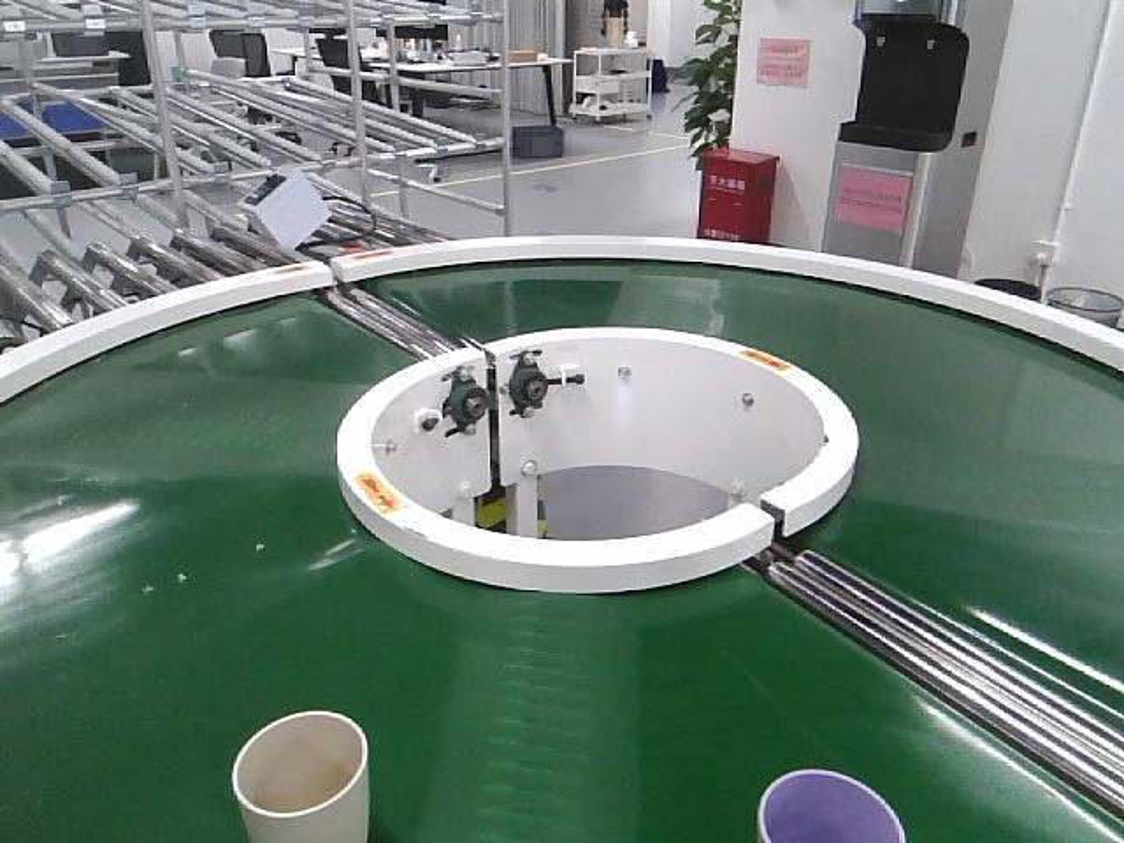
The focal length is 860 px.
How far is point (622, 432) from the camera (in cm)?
139.1
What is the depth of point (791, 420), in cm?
118.0
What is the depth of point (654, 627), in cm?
78.7
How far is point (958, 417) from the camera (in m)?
1.170
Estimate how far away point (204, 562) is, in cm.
88.7
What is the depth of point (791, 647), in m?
0.773
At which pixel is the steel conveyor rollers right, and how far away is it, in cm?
(966, 673), 74.4 cm
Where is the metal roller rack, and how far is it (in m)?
(169, 146), 2.232 m
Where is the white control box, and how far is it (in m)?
(292, 208), 2.047 m
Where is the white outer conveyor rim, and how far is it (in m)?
(27, 359), 1.240 m
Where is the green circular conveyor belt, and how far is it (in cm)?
(187, 564), 88.1 cm
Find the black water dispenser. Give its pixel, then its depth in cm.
(880, 223), 332.0 cm
